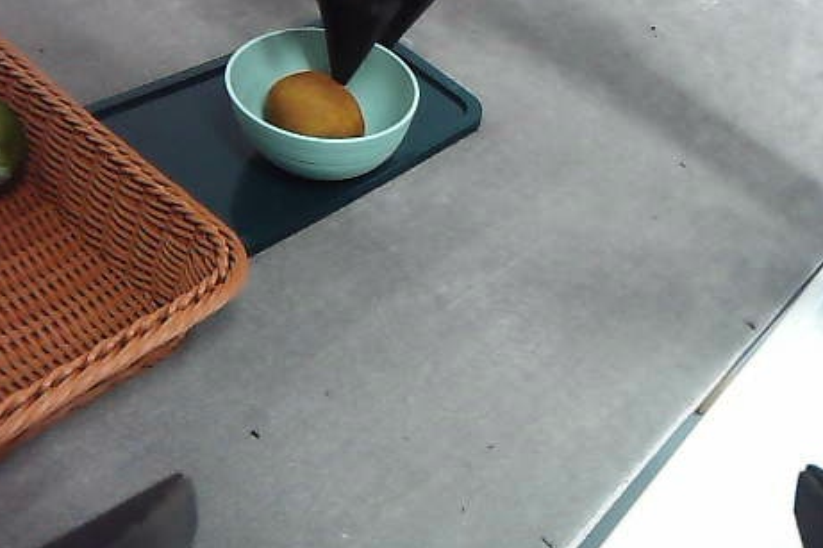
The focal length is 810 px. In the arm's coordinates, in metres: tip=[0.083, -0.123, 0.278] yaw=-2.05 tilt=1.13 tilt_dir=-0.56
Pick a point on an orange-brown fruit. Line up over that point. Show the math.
Orange-brown fruit: pixel (313, 102)
Where the gripper would land: below the picture
Gap right in the picture ≈ -0.087 m
Gap up in the picture ≈ 0.387 m
Picture right, in the arm's axes = (cos(yaw), sin(yaw)) = (cos(-2.05), sin(-2.05)) = (-0.461, -0.887)
Picture up, in the arm's axes = (-sin(yaw), cos(yaw)) = (0.887, -0.461)
Move = gap right · picture right + gap up · picture up = -0.087 · (-0.461, -0.887) + 0.387 · (0.887, -0.461) = (0.383, -0.101) m
Goal = tip + move = (0.083, -0.123) + (0.383, -0.101) = (0.466, -0.224) m
Distance to move = √(0.383² + (-0.101)²) = 0.396 m
Lined up to begin with (within 0.02 m)? 0.396 ≥ 0.02, so no
